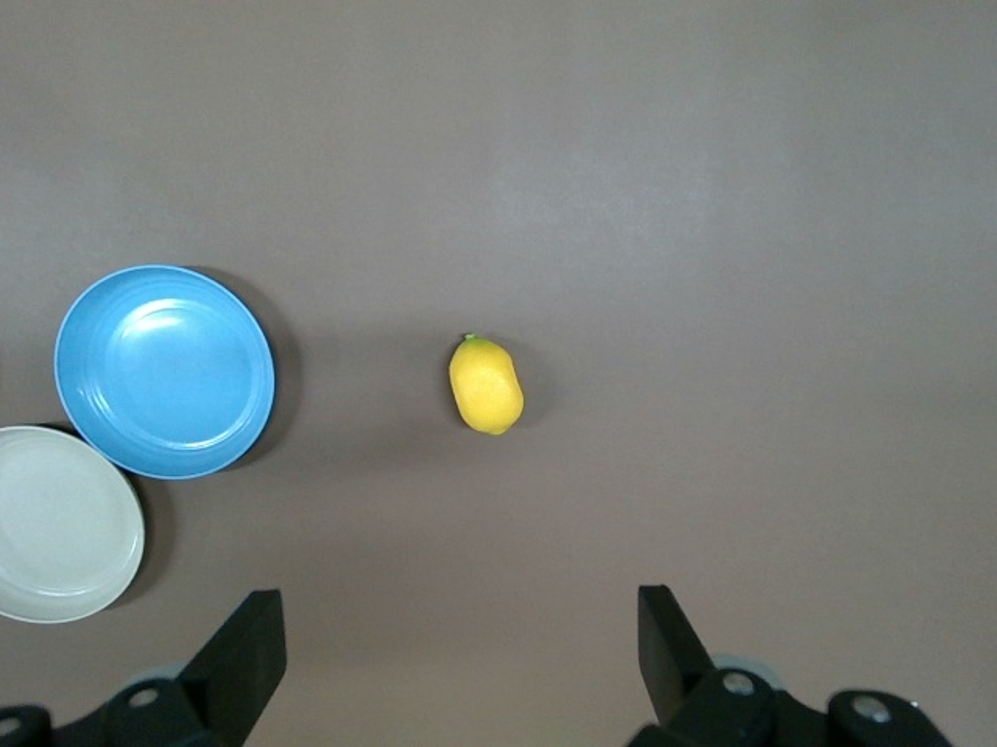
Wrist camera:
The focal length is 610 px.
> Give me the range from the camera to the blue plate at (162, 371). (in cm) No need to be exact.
Looks like 56 centimetres.
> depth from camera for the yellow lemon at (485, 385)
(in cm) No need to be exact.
The camera is 51 centimetres from the yellow lemon at (485, 385).
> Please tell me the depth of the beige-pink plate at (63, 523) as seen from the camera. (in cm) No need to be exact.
Roughly 59 centimetres.
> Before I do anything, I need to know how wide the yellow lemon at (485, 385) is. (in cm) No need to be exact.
I'd put it at 6 centimetres.
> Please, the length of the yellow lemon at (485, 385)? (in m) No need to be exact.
Somewhere around 0.09 metres.
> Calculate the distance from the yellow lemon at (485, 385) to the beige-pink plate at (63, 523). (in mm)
Just about 446 millimetres.
